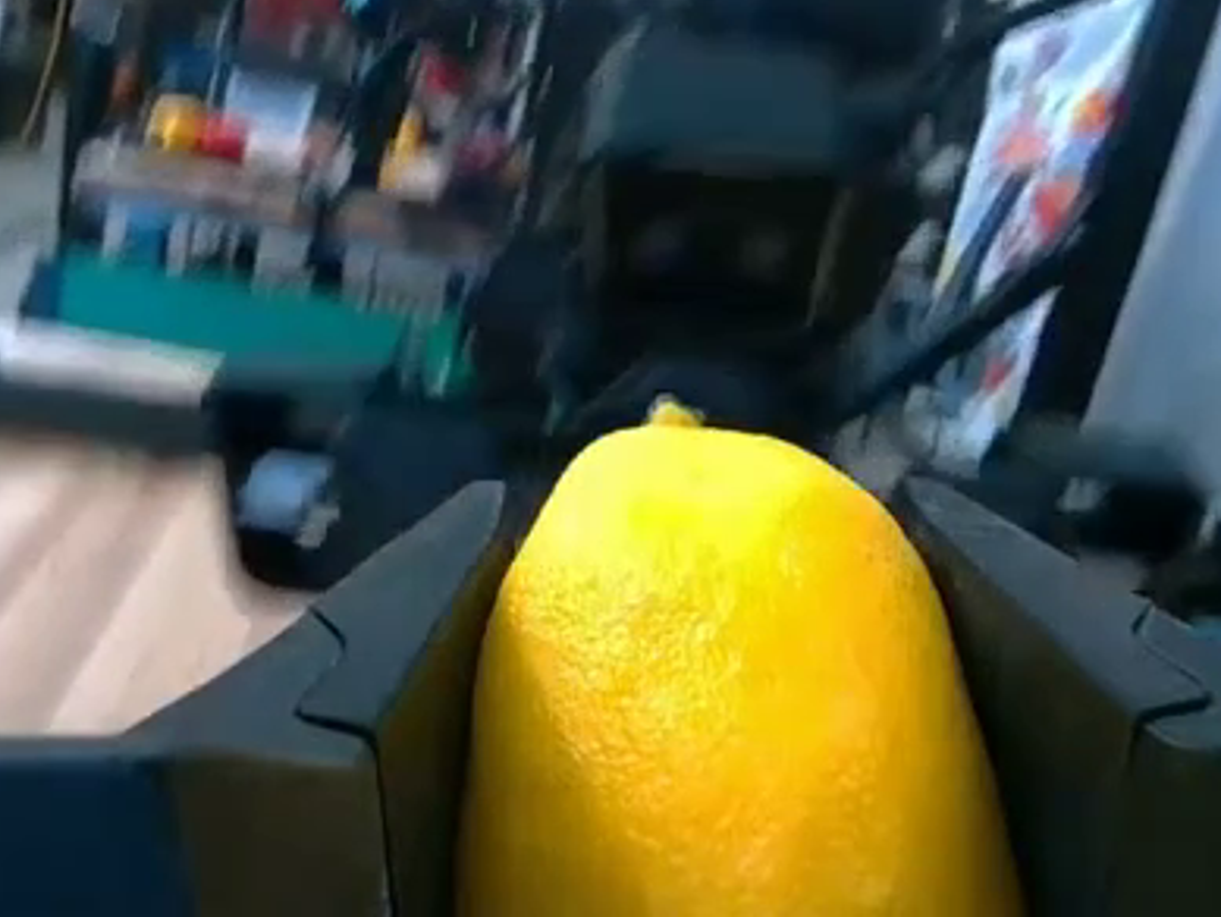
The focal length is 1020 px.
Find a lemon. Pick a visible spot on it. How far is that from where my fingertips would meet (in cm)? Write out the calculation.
Where the fingertips would meet: pixel (703, 537), depth: about 11.0 cm
Lemon: pixel (732, 770), depth: about 6.9 cm
Ahead = object depth - fingertip depth = 6.9 - 11.0 = -4.1 cm
Right of the fingertips: about -0.2 cm
Down from the fingertips: about 0.9 cm
Distance = sqrt(ahead^2 + right^2 + down^2) = sqrt((-4.1)^2 + (-0.2)^2 + 0.9^2) = 4.2 cm
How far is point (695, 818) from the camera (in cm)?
6.7
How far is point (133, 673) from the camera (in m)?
0.42
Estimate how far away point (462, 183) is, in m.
1.88
